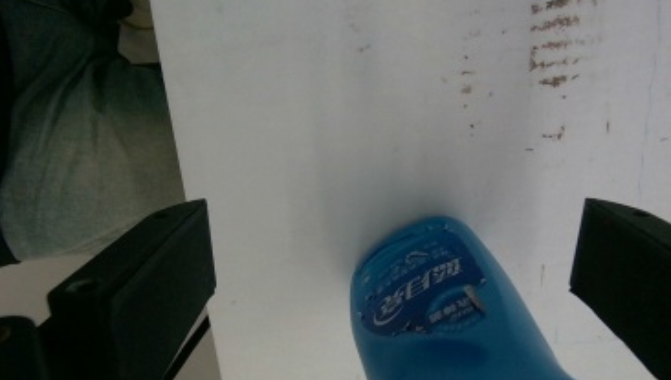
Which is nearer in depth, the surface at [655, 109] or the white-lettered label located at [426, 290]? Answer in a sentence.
Of the surface at [655, 109] and the white-lettered label located at [426, 290], the lower depth value goes to the white-lettered label located at [426, 290].

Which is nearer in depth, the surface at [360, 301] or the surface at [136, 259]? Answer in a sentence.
Of the surface at [360, 301] and the surface at [136, 259], the lower depth value goes to the surface at [136, 259].

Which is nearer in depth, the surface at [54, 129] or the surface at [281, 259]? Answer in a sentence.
Of the surface at [54, 129] and the surface at [281, 259], the lower depth value goes to the surface at [281, 259].

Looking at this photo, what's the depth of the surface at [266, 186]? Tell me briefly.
The depth of the surface at [266, 186] is 26.5cm.

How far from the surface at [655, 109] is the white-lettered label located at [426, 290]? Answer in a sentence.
The distance from the white-lettered label located at [426, 290] to the surface at [655, 109] is 19.7cm.

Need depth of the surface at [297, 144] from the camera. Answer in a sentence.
As far as I can tell, the surface at [297, 144] is 25.7cm from the camera.

